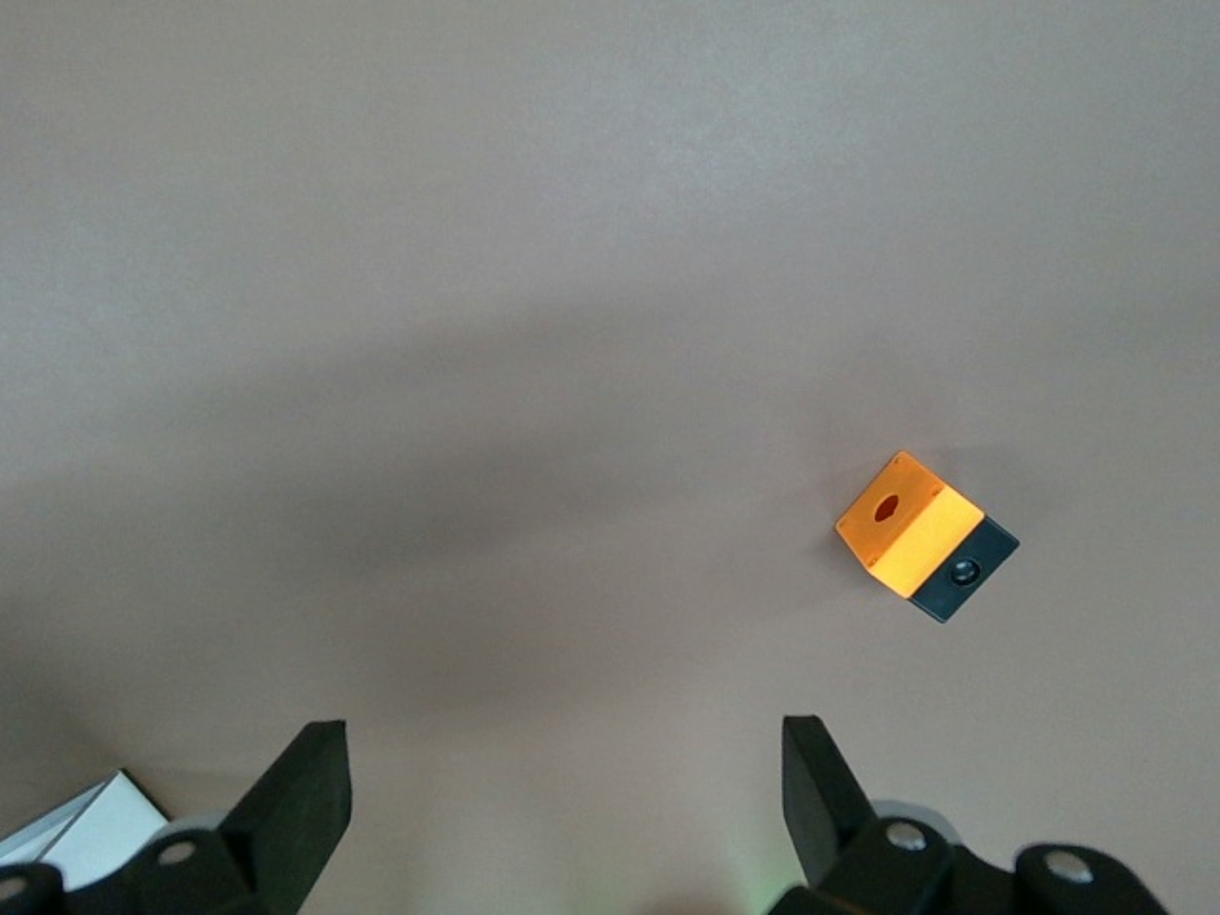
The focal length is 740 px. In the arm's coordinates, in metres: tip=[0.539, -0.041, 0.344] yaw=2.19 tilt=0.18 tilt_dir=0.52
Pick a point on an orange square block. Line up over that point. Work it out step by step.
Orange square block: at (919, 530)
Where the gripper would land: (602, 397)
Offset right in the picture ≈ 0.195 m
Offset up in the picture ≈ -0.069 m
Picture right, in the arm's axes = (cos(yaw), sin(yaw)) = (cos(2.19), sin(2.19)) = (-0.580, 0.814)
Picture up, in the arm's axes = (-sin(yaw), cos(yaw)) = (-0.814, -0.580)
Move = offset right × picture right + offset up × picture up = 0.195 × (-0.580, 0.814) + (-0.069) × (-0.814, -0.580) = (-0.057, 0.199) m
Goal = tip + move = (0.539, -0.041) + (-0.057, 0.199) = (0.482, 0.158) m
Distance to move = √((-0.057)² + 0.199²) = 0.207 m
Lined up before moving (within 0.02 m)? 0.207 ≥ 0.02, so no
